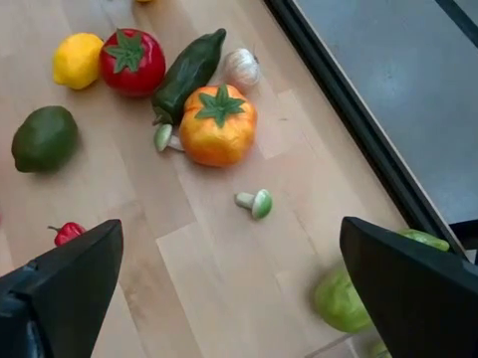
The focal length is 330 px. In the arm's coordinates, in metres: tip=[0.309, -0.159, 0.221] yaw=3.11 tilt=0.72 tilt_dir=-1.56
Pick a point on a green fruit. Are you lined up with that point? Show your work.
Green fruit: pixel (45, 138)
Spot straight below the gripper: (218, 277)
Error right in the image ≈ -0.170 m
Error up in the image ≈ 0.128 m
Image right, in the arm's axes = (cos(yaw), sin(yaw)) = (cos(3.11), sin(3.11)) = (-1.000, 0.032)
Image up, in the arm's axes = (-sin(yaw), cos(yaw)) = (-0.032, -1.000)
Move = error right · image right + error up · image up = -0.170 · (-1.000, 0.032) + 0.128 · (-0.032, -1.000) = (0.166, -0.133) m
New position = tip + move = (0.309, -0.159) + (0.166, -0.133) = (0.475, -0.292) m
Distance to move = √(0.166² + (-0.133)²) = 0.213 m
Lined up (within 0.02 m)? 0.213 ≥ 0.02, so no
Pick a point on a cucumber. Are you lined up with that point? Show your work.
Cucumber: pixel (191, 71)
Spot straight below the gripper: (218, 277)
Error right in the image ≈ -0.027 m
Error up in the image ≈ 0.212 m
Image right, in the arm's axes = (cos(yaw), sin(yaw)) = (cos(3.11), sin(3.11)) = (-1.000, 0.032)
Image up, in the arm's axes = (-sin(yaw), cos(yaw)) = (-0.032, -1.000)
Move = error right · image right + error up · image up = -0.027 · (-1.000, 0.032) + 0.212 · (-0.032, -1.000) = (0.020, -0.213) m
New position = tip + move = (0.309, -0.159) + (0.020, -0.213) = (0.329, -0.372) m
Distance to move = √(0.020² + (-0.213)²) = 0.214 m
Lined up (within 0.02 m)? 0.214 ≥ 0.02, so no
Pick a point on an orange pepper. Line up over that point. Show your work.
Orange pepper: pixel (217, 129)
Spot straight below the gripper: (218, 277)
Error right in the image ≈ 0.000 m
Error up in the image ≈ 0.126 m
Image right, in the arm's axes = (cos(yaw), sin(yaw)) = (cos(3.11), sin(3.11)) = (-1.000, 0.032)
Image up, in the arm's axes = (-sin(yaw), cos(yaw)) = (-0.032, -1.000)
Move = error right · image right + error up · image up = 0.000 · (-1.000, 0.032) + 0.126 · (-0.032, -1.000) = (-0.004, -0.126) m
New position = tip + move = (0.309, -0.159) + (-0.004, -0.126) = (0.305, -0.285) m
Distance to move = √((-0.004)² + (-0.126)²) = 0.126 m
Lined up before moving (within 0.02 m)? 0.126 ≥ 0.02, so no
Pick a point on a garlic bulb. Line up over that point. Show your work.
Garlic bulb: pixel (242, 71)
Spot straight below the gripper: (218, 277)
Error right in the image ≈ 0.028 m
Error up in the image ≈ 0.208 m
Image right, in the arm's axes = (cos(yaw), sin(yaw)) = (cos(3.11), sin(3.11)) = (-1.000, 0.032)
Image up, in the arm's axes = (-sin(yaw), cos(yaw)) = (-0.032, -1.000)
Move = error right · image right + error up · image up = 0.028 · (-1.000, 0.032) + 0.208 · (-0.032, -1.000) = (-0.035, -0.207) m
New position = tip + move = (0.309, -0.159) + (-0.035, -0.207) = (0.274, -0.366) m
Distance to move = √((-0.035)² + (-0.207)²) = 0.210 m
Lined up before moving (within 0.02 m)? 0.210 ≥ 0.02, so no
